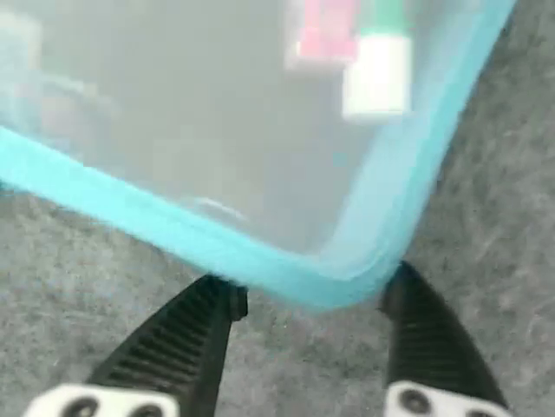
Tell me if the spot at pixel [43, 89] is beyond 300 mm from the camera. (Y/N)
N
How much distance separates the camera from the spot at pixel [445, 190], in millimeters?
162
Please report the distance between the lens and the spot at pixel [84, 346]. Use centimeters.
15.7
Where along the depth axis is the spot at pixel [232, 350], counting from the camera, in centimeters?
16.4
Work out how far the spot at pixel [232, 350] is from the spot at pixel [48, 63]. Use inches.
5.0
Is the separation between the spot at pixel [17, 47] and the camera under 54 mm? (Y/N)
N
